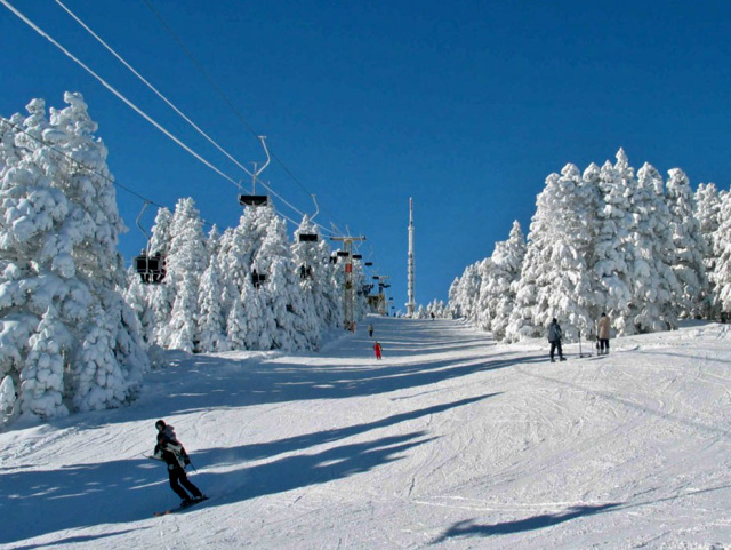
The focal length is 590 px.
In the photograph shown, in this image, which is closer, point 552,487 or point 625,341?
point 552,487

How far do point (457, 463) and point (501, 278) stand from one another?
46615 mm

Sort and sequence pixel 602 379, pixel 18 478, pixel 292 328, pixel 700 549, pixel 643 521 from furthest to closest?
pixel 292 328
pixel 602 379
pixel 18 478
pixel 643 521
pixel 700 549

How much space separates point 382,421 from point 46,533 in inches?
360

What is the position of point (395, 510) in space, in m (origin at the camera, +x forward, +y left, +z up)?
(9.81, -0.50, -3.88)

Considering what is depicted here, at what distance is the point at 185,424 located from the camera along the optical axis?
1895cm

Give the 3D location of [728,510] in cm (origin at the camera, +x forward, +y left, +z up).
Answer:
(774, -472, -306)

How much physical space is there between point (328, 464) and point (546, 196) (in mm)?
28766

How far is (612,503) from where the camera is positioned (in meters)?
8.84

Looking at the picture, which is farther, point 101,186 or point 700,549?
point 101,186

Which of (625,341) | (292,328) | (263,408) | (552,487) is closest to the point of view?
(552,487)

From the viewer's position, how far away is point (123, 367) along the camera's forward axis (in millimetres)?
23703

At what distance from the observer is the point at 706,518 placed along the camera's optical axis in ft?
24.8

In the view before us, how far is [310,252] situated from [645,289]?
1530 inches

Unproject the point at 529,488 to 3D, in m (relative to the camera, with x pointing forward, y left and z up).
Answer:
(10.15, -2.80, -3.65)

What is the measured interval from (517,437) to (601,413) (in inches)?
97.9

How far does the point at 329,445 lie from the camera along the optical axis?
1528 centimetres

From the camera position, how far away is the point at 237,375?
30.4 meters

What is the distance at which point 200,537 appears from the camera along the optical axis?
9312 mm

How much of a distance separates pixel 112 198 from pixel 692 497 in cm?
2332

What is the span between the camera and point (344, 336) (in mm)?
68875

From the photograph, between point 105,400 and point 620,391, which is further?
point 105,400

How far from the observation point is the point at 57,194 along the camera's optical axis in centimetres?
2209
